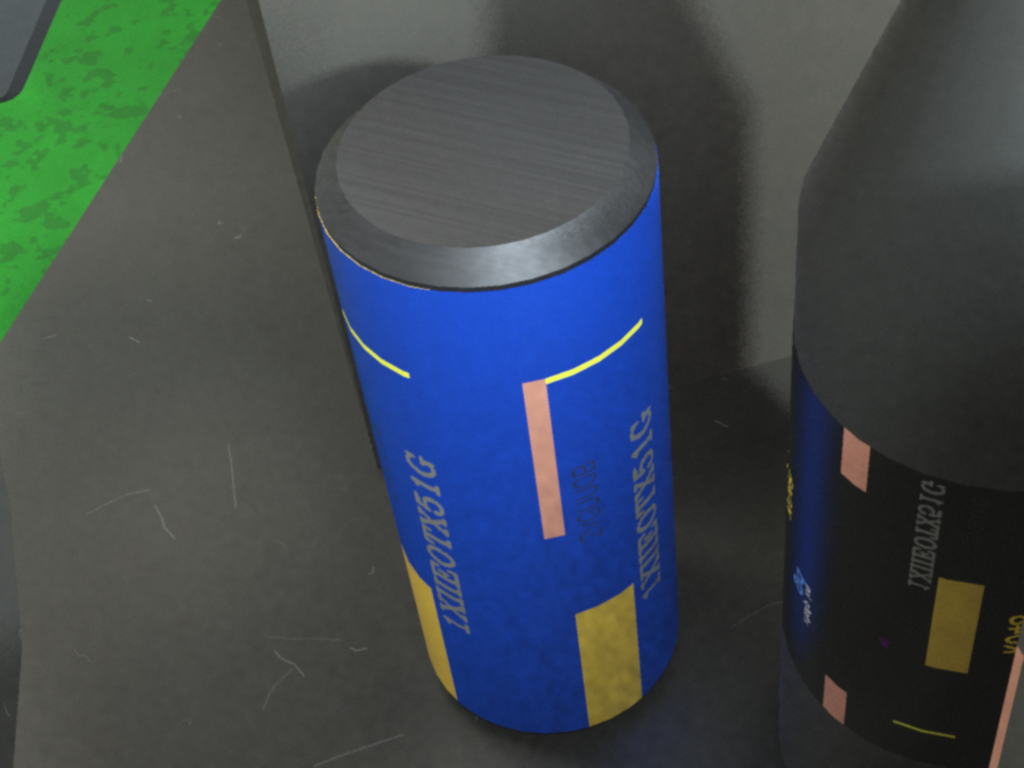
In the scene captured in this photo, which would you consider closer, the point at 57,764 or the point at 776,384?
the point at 57,764

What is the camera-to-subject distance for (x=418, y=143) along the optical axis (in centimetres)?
25.3

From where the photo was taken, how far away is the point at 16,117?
0.491 meters

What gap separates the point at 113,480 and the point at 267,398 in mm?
42

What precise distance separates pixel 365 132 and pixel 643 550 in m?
0.094

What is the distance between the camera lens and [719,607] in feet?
1.149

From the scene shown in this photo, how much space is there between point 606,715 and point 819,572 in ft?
0.265

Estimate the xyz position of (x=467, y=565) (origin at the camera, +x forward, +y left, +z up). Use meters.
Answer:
(0.290, 0.008, -0.032)

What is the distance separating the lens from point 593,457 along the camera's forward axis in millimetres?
270

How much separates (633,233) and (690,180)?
0.349ft

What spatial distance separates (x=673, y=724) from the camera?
33.3 centimetres

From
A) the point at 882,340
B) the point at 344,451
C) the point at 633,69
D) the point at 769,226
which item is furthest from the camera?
the point at 344,451

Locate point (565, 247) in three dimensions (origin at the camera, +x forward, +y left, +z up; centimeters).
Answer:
(23.7, -0.8, 2.0)

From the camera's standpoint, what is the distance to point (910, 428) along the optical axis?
0.220m

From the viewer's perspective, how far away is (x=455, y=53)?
30.8cm

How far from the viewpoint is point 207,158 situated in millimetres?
468

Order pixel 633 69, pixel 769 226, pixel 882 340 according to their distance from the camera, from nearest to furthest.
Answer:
pixel 882 340, pixel 633 69, pixel 769 226

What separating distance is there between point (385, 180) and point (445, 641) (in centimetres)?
10.7

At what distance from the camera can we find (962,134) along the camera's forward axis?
0.194 m

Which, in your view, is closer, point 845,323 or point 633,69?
point 845,323

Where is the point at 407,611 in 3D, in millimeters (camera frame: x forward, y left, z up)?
(357, 23, -49)

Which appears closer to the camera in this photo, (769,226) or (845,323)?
(845,323)

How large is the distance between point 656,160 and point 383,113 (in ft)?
0.143
